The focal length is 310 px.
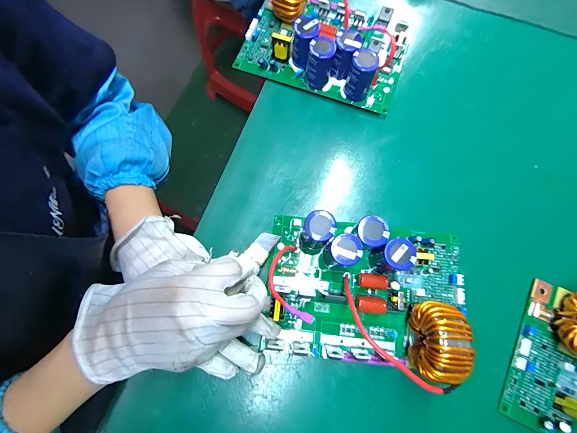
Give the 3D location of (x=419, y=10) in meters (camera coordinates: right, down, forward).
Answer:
(0.178, -0.279, 0.418)

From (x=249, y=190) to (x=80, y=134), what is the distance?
18.5 cm

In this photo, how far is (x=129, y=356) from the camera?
237 millimetres

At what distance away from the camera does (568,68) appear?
420 mm

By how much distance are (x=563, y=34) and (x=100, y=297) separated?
24.47 inches

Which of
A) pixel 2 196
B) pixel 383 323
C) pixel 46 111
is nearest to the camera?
pixel 2 196

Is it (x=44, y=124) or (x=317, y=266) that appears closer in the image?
(x=44, y=124)

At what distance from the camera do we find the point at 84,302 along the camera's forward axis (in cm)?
25.2

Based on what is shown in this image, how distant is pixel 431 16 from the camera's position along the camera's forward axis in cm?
41.5

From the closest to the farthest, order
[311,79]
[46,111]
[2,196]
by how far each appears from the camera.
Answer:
[2,196], [46,111], [311,79]

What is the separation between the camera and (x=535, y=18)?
0.41 m

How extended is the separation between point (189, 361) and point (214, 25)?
98.2cm

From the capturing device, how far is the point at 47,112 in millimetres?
226

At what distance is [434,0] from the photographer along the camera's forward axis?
42.4 centimetres

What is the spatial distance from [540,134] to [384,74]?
27.8 centimetres

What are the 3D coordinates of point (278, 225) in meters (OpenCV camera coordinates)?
(-0.011, 0.009, 0.333)

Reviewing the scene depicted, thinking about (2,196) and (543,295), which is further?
(543,295)

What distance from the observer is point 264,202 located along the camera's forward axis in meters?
0.34

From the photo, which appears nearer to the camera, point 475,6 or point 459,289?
point 459,289

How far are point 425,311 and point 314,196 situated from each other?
0.523ft

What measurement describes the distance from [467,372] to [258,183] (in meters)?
0.26

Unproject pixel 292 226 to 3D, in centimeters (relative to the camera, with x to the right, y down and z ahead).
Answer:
(0.5, 1.0, 33.0)

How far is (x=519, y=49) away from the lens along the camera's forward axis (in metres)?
0.42
